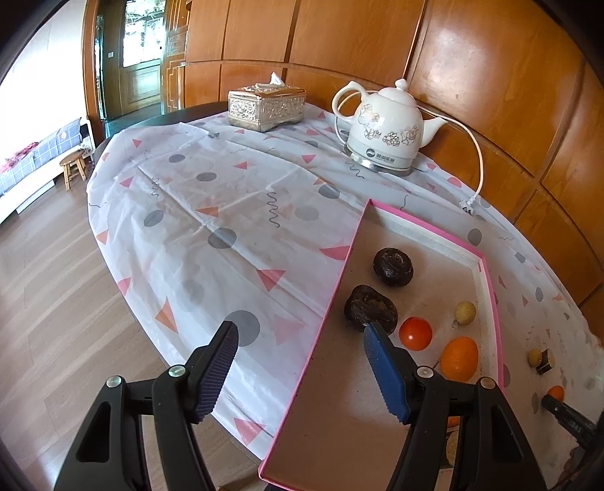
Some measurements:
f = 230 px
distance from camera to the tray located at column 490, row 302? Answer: Maybe 19.6 cm.
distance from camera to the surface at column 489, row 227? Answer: Maybe 36.3 cm.
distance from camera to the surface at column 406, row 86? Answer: Maybe 30.6 cm.
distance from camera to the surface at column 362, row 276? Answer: Maybe 22.0 cm.
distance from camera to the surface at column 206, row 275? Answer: Maybe 19.5 cm.
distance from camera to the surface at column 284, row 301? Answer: Maybe 19.2 cm.
